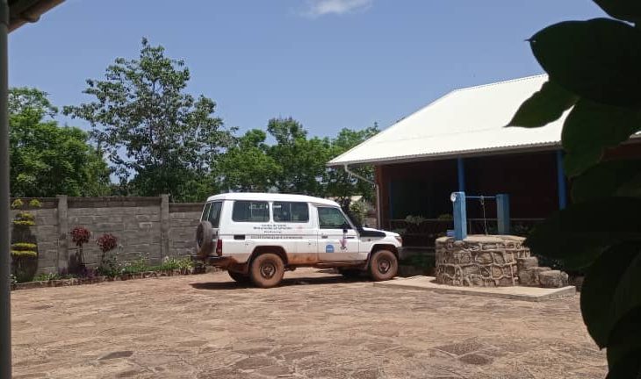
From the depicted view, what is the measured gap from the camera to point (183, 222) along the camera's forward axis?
16.9 meters

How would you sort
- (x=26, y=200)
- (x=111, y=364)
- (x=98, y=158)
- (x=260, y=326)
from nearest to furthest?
1. (x=111, y=364)
2. (x=260, y=326)
3. (x=26, y=200)
4. (x=98, y=158)

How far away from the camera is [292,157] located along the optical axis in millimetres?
29281

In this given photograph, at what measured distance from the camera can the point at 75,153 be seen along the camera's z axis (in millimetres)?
23781

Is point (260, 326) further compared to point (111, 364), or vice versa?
point (260, 326)

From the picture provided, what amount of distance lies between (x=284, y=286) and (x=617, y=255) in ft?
41.4

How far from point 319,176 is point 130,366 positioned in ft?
76.0

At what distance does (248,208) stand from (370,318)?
4.72 metres

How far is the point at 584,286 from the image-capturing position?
2.05ft

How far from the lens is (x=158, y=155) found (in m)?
22.8

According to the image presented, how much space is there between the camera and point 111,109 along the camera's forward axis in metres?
22.4

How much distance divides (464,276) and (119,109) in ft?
51.5

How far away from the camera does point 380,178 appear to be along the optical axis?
1748cm

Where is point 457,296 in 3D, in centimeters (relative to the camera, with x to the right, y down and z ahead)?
(252, 197, 1090)

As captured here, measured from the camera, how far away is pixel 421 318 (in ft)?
28.3

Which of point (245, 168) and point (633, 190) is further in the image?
point (245, 168)

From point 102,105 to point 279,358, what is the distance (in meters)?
18.5

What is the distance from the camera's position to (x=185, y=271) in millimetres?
16141

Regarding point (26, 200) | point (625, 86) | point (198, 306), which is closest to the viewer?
point (625, 86)

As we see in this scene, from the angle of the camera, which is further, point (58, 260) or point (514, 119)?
point (58, 260)

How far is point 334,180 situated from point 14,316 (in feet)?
66.9

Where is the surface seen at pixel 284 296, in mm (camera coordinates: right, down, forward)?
(-700, 2050, 11344)

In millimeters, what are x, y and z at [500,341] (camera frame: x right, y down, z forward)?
(2126, 1795, 6957)
